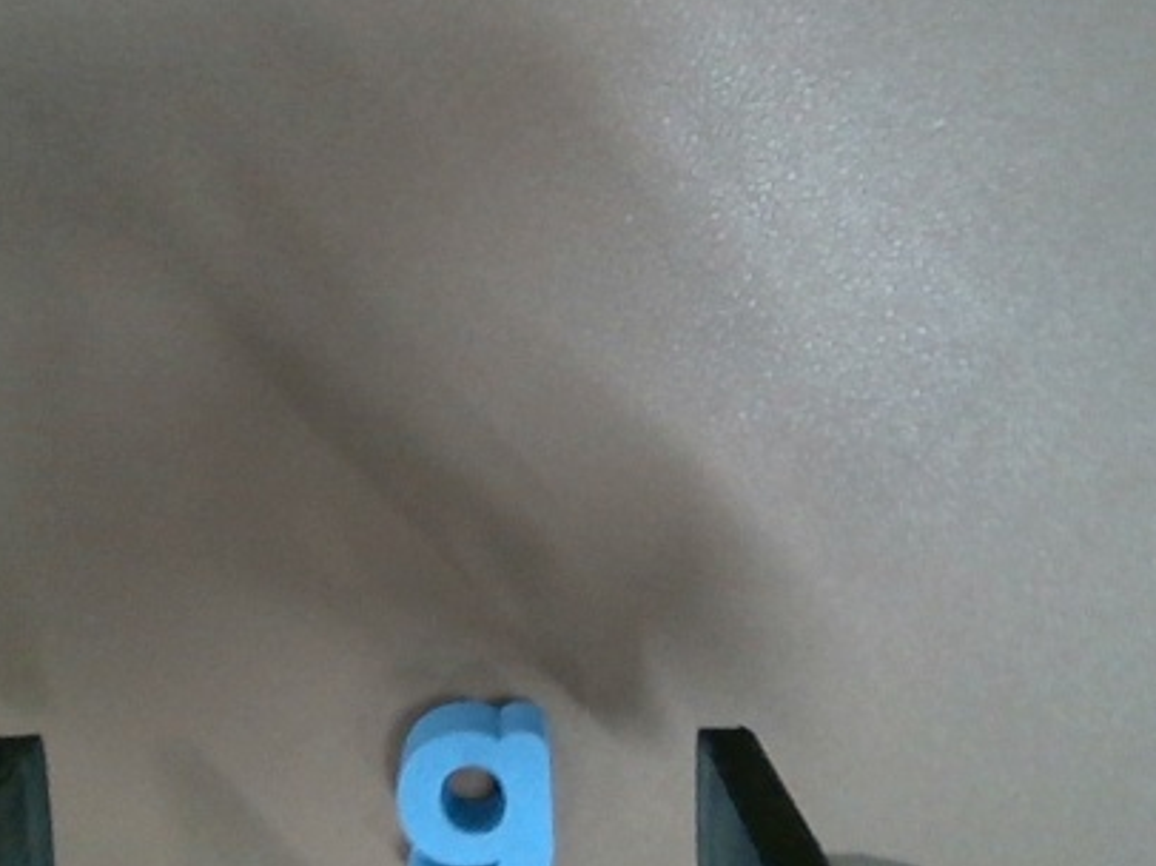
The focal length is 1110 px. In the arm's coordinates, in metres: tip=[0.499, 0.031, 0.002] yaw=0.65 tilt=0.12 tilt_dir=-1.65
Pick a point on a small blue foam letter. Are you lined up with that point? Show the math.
Small blue foam letter: pixel (482, 847)
Going straight down, the gripper lands at: (381, 717)
Error right in the picture ≈ 0.016 m
Error up in the picture ≈ -0.017 m
Picture right, in the arm's axes = (cos(yaw), sin(yaw)) = (cos(0.65), sin(0.65)) = (0.796, 0.605)
Picture up, in the arm's axes = (-sin(yaw), cos(yaw)) = (-0.605, 0.796)
Move = error right · picture right + error up · picture up = 0.016 · (0.796, 0.605) + (-0.017) · (-0.605, 0.796) = (0.023, -0.004) m
Goal = tip + move = (0.499, 0.031) + (0.023, -0.004) = (0.522, 0.027) m
Length of the move = √(0.023² + (-0.004)²) = 0.023 m
Lined up (within 0.02 m)? 0.023 ≥ 0.02, so no
